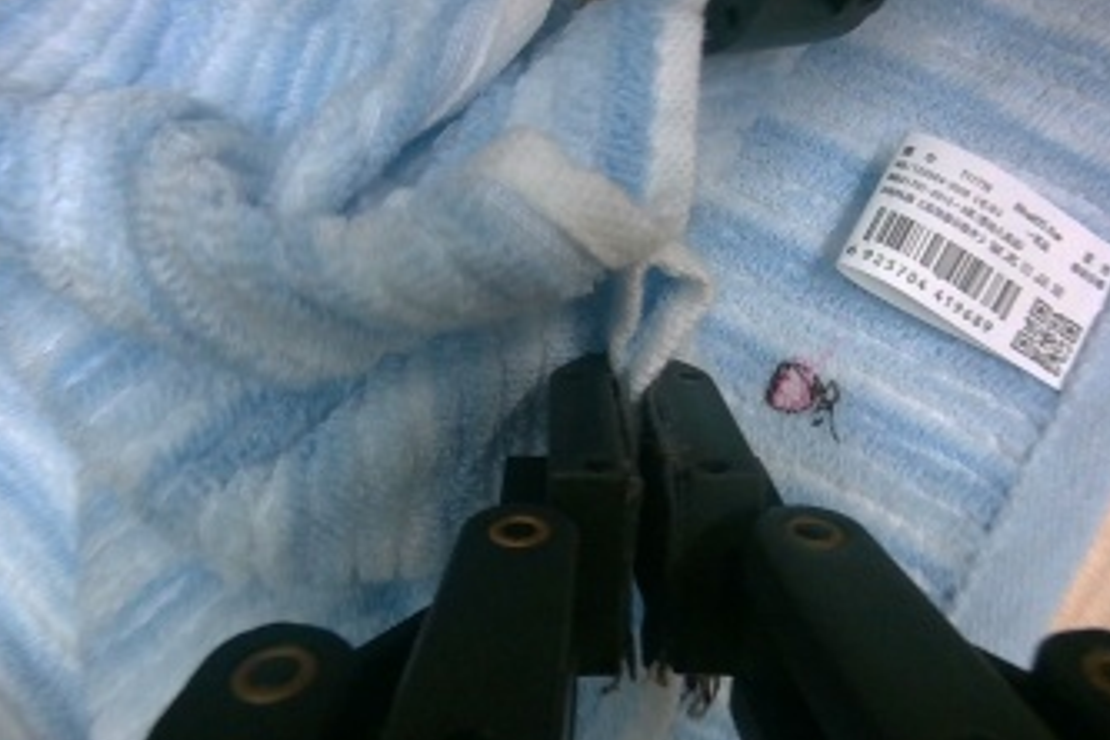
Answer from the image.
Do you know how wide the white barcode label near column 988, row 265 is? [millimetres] Just about 27 mm.
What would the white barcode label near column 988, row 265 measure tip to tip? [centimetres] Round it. About 4 cm.
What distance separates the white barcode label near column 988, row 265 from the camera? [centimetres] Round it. About 11 cm from the camera.
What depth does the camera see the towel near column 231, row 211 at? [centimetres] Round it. 9 cm from the camera.
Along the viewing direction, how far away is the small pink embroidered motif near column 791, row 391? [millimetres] About 119 mm from the camera.
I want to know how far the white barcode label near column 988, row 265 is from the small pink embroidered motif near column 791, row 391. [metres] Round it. Roughly 0.03 m.
